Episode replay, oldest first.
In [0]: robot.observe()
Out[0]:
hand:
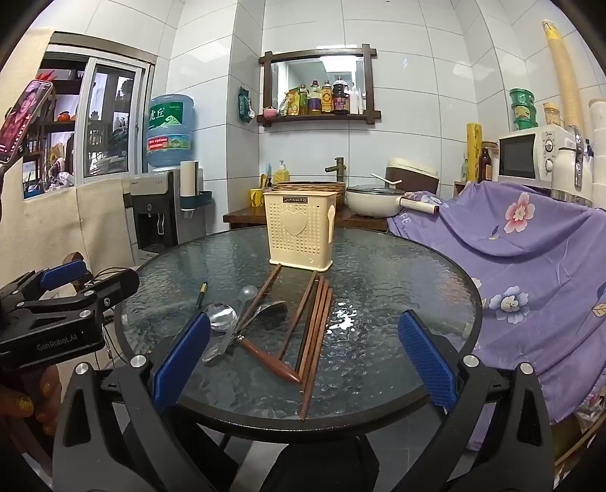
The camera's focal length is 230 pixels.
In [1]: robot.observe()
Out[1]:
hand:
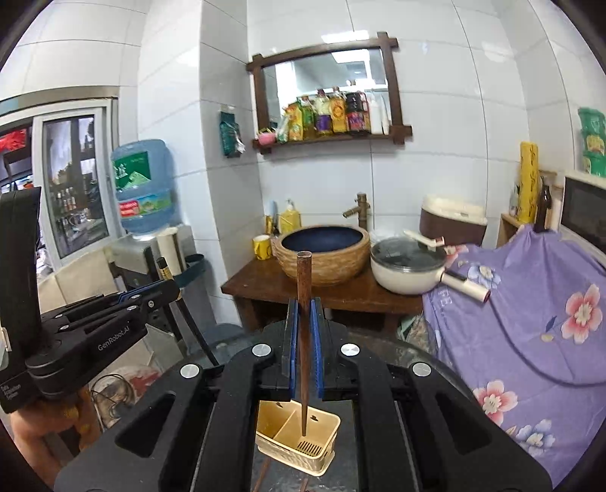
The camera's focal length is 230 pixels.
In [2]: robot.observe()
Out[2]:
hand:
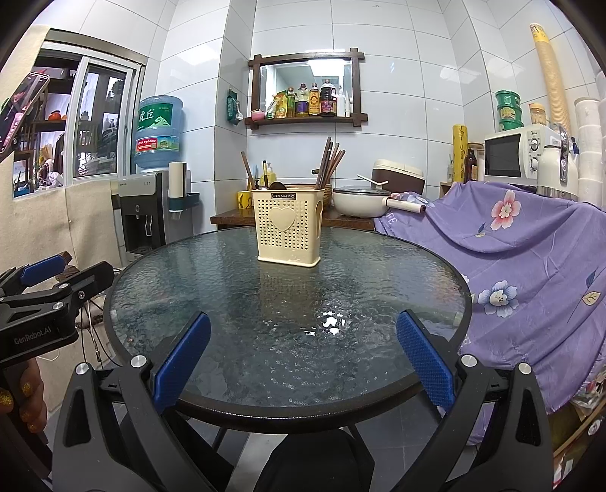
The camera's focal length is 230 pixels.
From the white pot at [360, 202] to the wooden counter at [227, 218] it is 64.0 centimetres.
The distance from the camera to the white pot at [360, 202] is 98.9 centimetres.
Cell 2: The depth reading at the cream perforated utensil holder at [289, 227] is 47.2 centimetres.
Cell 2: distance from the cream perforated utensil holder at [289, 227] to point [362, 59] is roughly 141.9 centimetres
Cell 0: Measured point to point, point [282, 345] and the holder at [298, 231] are 25.3 centimetres apart.
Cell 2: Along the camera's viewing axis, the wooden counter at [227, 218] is 111.3 centimetres out.
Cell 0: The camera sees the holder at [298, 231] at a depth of 46.8 centimetres.
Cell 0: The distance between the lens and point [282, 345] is 26.4 centimetres.
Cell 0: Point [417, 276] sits 44.7 centimetres from the camera.
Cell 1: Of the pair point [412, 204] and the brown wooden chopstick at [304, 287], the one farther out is point [412, 204].
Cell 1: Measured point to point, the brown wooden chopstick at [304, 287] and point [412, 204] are 105.9 centimetres apart.
